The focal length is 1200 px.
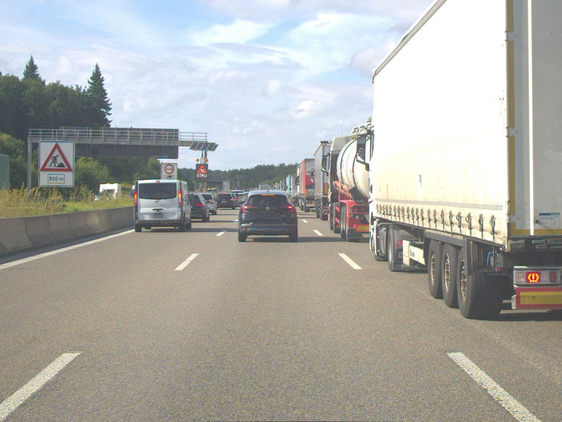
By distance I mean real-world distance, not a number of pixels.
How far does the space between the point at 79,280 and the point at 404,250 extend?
5.81 meters

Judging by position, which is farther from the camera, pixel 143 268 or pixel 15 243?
pixel 15 243

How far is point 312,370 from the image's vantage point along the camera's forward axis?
10.1 meters

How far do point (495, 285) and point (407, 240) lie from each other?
10.6 meters

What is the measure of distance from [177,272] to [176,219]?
855 inches

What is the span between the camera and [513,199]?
11267 millimetres

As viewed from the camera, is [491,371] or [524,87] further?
[524,87]

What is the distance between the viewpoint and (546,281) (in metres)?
11.4

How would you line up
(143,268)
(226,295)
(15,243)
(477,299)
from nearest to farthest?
(477,299), (226,295), (143,268), (15,243)

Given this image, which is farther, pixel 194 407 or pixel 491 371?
pixel 491 371

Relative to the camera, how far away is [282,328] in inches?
524

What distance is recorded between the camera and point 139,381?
31.8ft

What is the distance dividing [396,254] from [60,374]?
13.8 metres

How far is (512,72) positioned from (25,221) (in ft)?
74.5

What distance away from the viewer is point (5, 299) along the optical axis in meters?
17.0

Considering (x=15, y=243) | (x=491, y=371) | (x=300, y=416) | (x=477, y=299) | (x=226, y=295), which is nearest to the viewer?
(x=300, y=416)

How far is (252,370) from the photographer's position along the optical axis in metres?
10.1

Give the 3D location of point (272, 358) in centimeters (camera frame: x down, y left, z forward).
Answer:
(132, 8, 1085)

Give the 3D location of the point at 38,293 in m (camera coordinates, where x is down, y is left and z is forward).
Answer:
(1.22, 3.63, 18.00)

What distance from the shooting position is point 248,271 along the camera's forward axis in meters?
22.6

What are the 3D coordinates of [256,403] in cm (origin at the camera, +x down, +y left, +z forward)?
(138, 17, 872)

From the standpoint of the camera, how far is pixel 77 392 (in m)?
9.08

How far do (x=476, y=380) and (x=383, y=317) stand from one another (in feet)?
15.5
